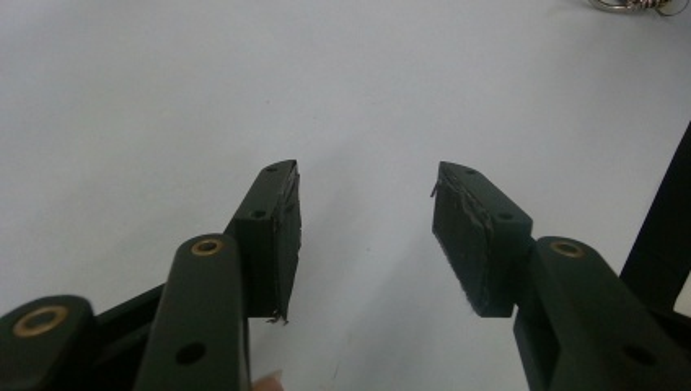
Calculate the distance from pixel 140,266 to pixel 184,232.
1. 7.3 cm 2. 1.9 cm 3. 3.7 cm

2. 1.9 cm

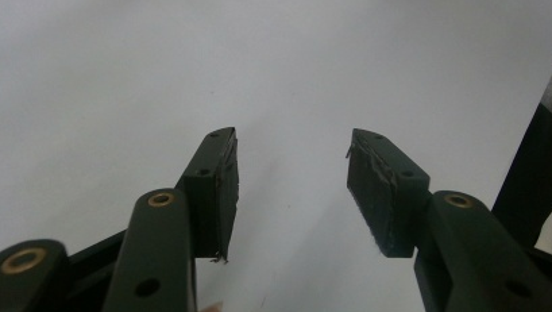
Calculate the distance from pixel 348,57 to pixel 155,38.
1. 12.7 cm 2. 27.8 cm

1. 12.7 cm

